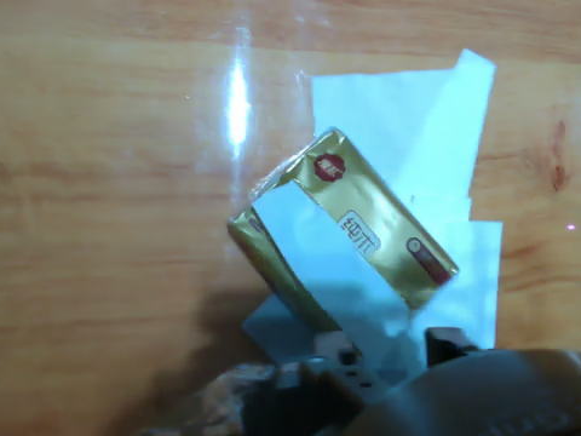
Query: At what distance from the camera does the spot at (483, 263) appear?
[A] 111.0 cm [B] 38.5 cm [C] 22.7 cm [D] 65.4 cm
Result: [B]
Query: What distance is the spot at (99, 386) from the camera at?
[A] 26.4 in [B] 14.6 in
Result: [B]
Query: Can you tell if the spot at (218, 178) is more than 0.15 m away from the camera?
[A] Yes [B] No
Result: [A]
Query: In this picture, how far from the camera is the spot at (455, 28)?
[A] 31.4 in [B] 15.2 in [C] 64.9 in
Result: [B]
